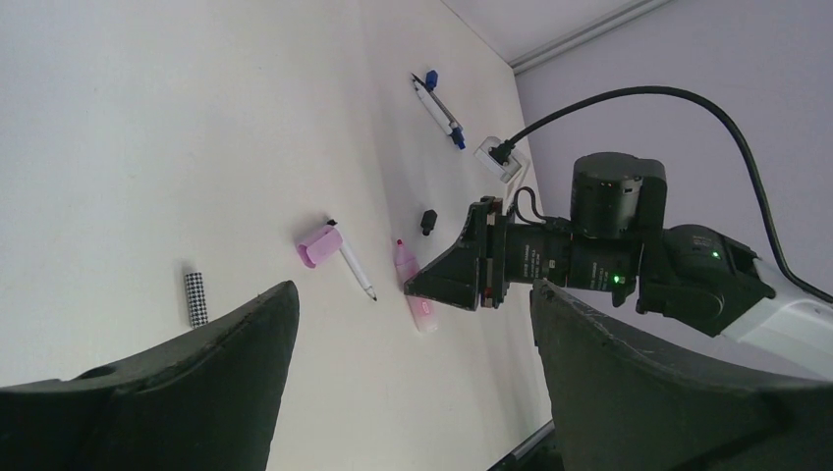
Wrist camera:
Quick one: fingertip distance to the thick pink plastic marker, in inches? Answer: Roughly 12.0 inches.
